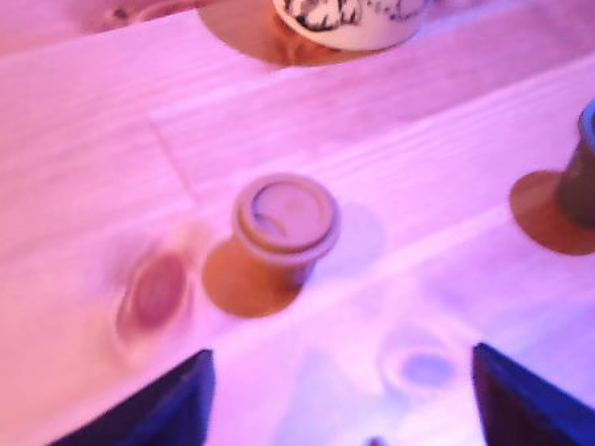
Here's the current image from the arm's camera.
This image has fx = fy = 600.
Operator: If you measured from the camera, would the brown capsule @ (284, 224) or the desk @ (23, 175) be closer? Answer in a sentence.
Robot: The brown capsule sits closer.
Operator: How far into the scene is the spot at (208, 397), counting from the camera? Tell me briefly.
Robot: Roughly 12.3 centimeters from the viewpoint.
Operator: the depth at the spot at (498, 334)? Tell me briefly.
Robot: 18.7 centimeters or so.
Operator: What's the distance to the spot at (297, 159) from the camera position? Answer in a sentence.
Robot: The spot at (297, 159) sits about 21.9 centimeters away.
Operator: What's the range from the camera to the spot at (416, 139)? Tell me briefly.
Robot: 22.9 centimeters from the camera.
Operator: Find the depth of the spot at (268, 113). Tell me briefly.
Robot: Looks like 23.1 centimeters.
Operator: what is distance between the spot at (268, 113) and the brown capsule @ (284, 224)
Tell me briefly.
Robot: Close to 7.9 centimeters.
